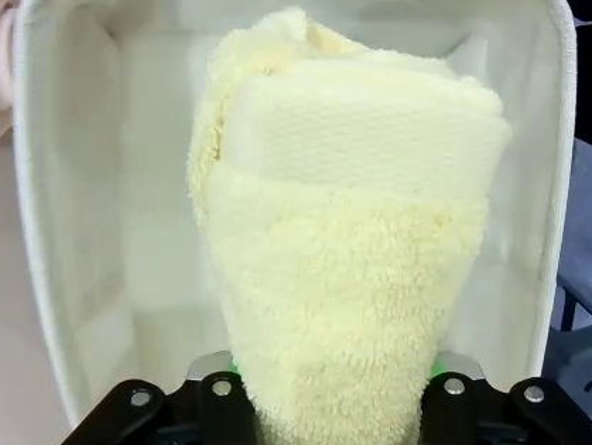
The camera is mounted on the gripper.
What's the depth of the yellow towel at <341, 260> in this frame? Roughly 0.091m.
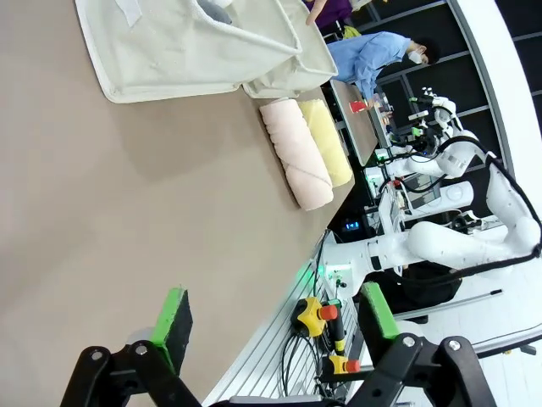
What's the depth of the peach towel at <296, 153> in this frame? Roughly 0.548m.
